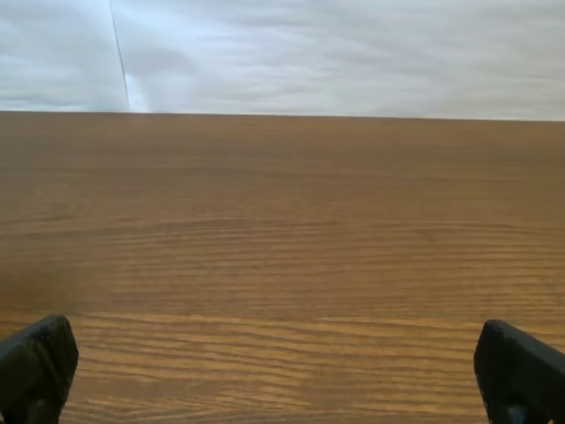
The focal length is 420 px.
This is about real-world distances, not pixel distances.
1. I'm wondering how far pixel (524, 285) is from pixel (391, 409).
approximately 6.7in
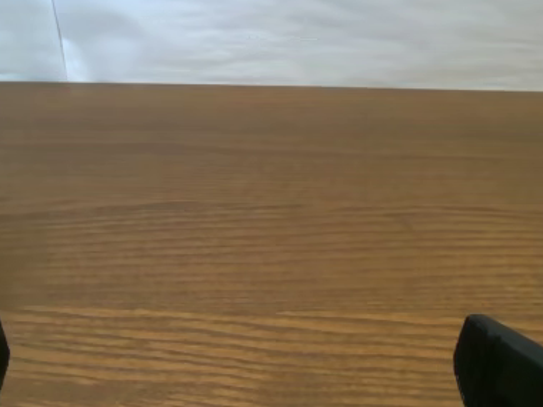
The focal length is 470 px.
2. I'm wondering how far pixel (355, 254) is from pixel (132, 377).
approximately 7.3in
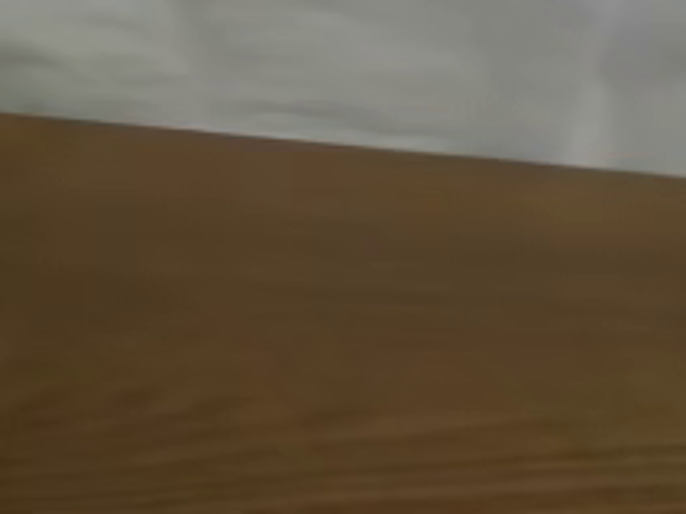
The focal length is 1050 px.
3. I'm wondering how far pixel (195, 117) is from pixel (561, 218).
approximately 8.6in
